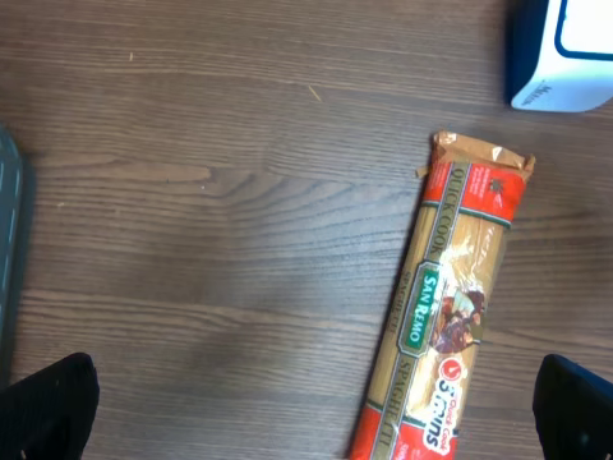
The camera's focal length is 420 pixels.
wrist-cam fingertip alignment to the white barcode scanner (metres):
0.221 to the right; 0.067 up
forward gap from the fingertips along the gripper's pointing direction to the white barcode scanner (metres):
0.311
